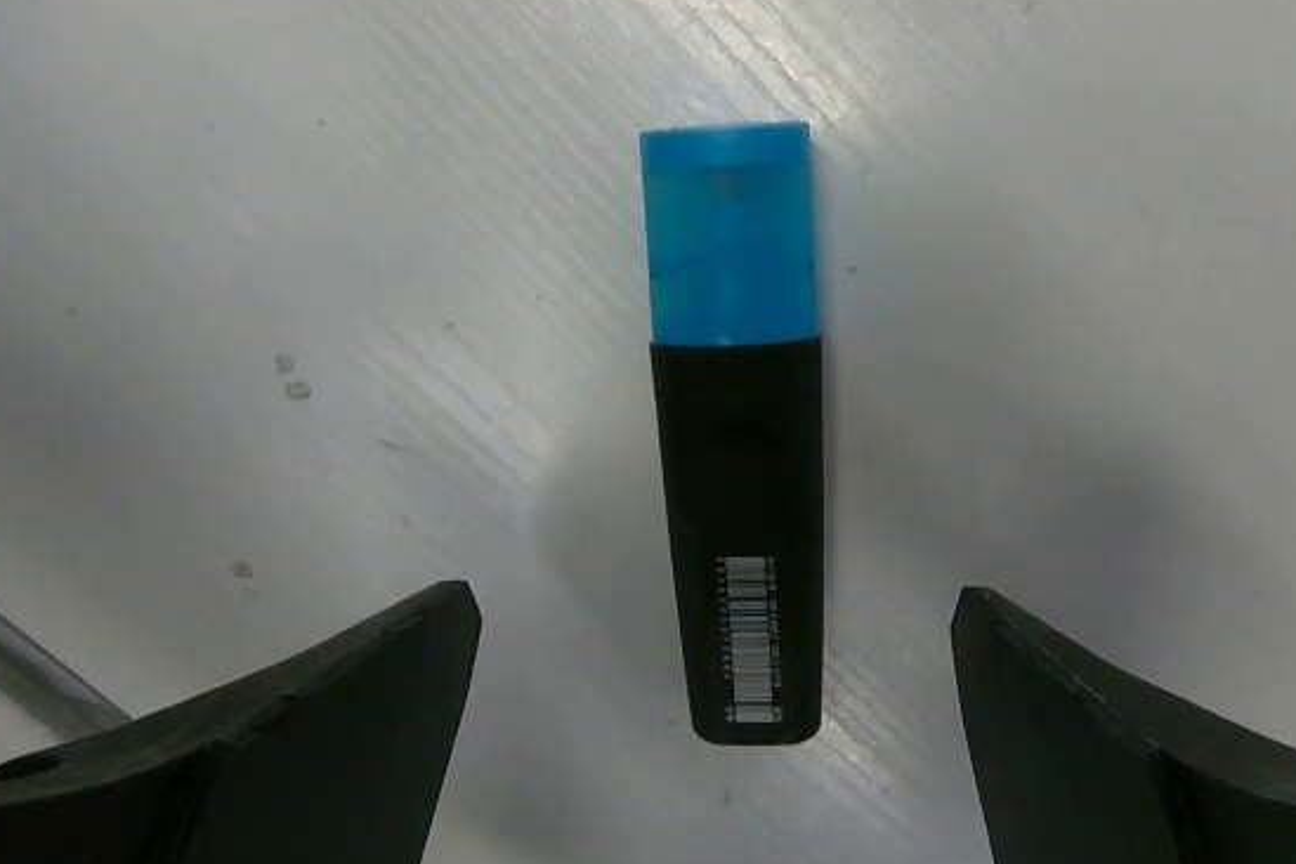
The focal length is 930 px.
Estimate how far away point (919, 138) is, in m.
0.14
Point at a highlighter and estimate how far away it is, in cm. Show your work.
Location: (737, 364)
Opposite edges: (724, 128), (757, 741)
Size in pixels = √((757 - 724)² + (741 - 128)²) = 614 px
Physical size ≈ 10.2 cm
Depth = focal length × physical size / size in pixels = 930 × 10.2 / 614 = 15.4 cm
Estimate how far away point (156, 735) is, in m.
0.09
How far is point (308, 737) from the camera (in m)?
0.09
